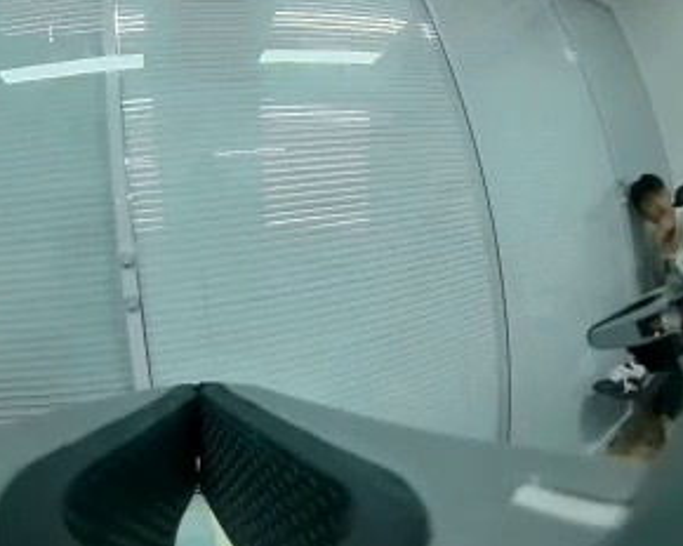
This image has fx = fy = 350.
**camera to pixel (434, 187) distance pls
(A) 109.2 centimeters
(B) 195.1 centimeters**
(A) 109.2 centimeters

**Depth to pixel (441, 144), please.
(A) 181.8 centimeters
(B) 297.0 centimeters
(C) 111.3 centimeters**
(C) 111.3 centimeters

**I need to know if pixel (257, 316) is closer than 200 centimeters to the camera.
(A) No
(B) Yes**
(B) Yes

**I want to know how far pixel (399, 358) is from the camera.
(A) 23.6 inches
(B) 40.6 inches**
(B) 40.6 inches

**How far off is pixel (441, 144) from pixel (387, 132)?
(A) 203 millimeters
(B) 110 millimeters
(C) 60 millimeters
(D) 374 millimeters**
(A) 203 millimeters

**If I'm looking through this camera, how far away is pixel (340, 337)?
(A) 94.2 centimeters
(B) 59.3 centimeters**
(A) 94.2 centimeters

